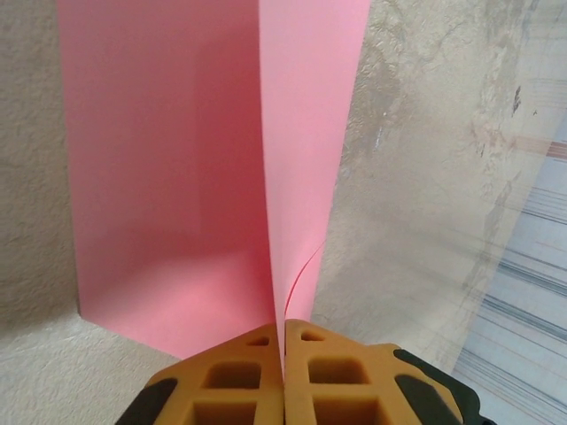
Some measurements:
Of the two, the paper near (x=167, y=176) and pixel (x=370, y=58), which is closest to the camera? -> the paper near (x=167, y=176)
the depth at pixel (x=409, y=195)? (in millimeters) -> 213 millimeters
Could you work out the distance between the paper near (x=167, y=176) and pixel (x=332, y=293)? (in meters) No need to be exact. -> 0.13 meters
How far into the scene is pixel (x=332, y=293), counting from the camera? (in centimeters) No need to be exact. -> 18 centimeters
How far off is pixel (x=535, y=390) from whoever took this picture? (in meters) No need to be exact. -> 0.59 meters
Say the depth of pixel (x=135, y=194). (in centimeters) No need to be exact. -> 7 centimeters
